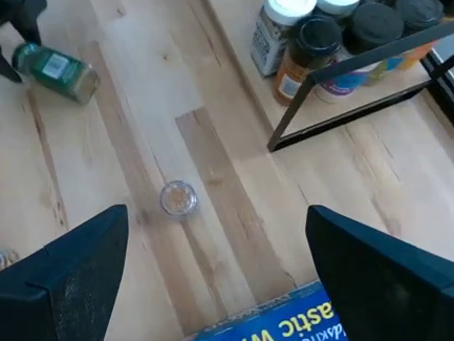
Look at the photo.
Q: If I drag the small spice jar at (314,45) straight away from the green-lidded jar at (60,71), which way does it move in the image, right or left?
A: right
Q: Is the horizontal gap from the small spice jar at (314,45) to the left edge bigger than half the image width?
A: yes
